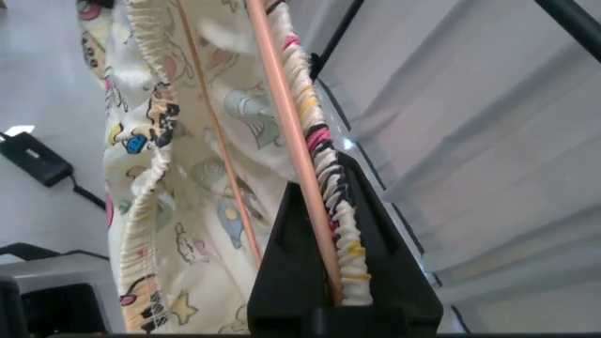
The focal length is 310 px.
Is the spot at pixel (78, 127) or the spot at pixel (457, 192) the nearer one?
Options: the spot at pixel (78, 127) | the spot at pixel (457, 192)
the spot at pixel (78, 127)
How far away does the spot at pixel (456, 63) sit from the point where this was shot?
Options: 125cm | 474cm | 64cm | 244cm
125cm
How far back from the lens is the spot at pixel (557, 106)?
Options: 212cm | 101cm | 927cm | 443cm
101cm
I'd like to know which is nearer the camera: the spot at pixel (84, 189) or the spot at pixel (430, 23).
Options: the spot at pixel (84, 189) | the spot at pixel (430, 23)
the spot at pixel (84, 189)
